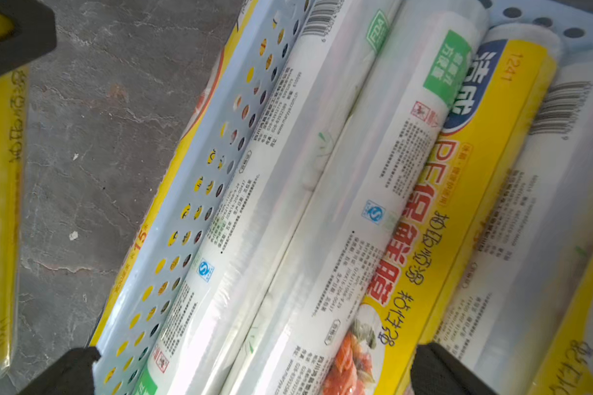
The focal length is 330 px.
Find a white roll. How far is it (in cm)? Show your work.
Location: (393, 126)
Edges: (298, 226), (376, 263)
Span in pixels = sqrt((376 - 298)^2 + (263 - 226)^2) = 86 px
Real span: about 4.5 cm
Depth = focal length * real span / span in pixels = 330 * 4.5 / 86 = 17.3 cm
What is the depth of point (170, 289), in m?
0.19
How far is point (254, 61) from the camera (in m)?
0.17
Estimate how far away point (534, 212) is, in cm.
16.0
